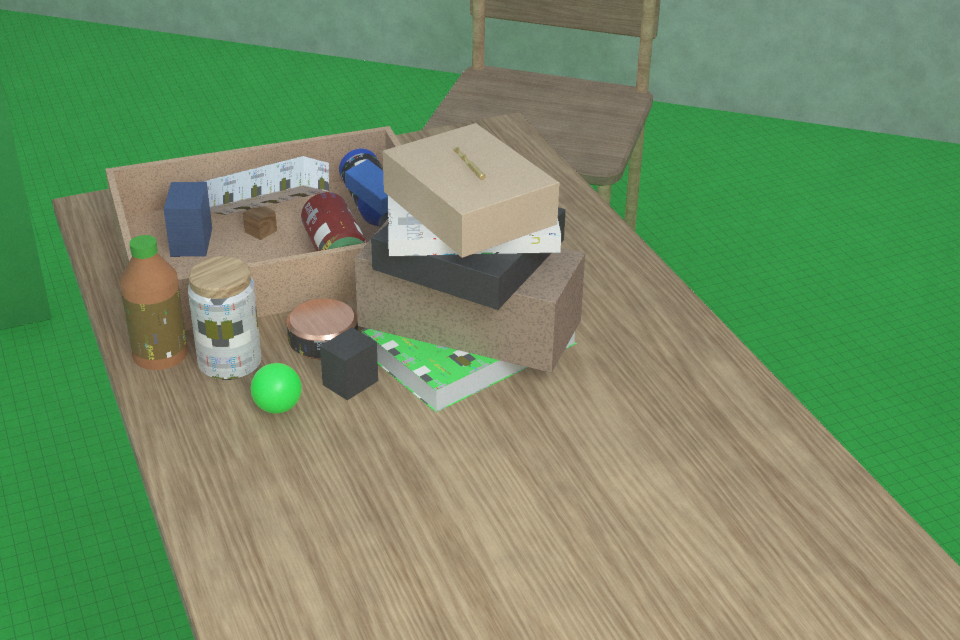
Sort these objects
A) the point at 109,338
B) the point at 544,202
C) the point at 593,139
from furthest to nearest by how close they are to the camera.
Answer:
the point at 593,139 → the point at 109,338 → the point at 544,202

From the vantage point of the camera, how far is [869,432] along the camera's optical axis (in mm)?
2789

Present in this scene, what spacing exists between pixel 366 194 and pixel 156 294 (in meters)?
0.36

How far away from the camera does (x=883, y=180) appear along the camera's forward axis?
3.64 metres

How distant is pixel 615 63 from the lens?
3.98 metres

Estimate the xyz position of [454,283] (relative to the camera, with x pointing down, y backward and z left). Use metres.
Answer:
(-0.040, -1.495, 0.028)

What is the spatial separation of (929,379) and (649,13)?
3.255 ft

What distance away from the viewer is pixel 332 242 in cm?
172.7

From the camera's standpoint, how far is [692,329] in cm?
168.3

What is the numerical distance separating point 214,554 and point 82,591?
1162mm

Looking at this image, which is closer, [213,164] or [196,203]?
[196,203]

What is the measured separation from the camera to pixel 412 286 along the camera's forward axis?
155.9cm

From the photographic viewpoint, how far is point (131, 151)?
3719mm

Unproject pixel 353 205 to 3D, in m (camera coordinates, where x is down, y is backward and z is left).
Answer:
(-0.161, -1.910, 0.178)

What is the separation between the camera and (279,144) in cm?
190.3

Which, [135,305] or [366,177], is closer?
[135,305]

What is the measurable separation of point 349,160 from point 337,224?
0.625ft
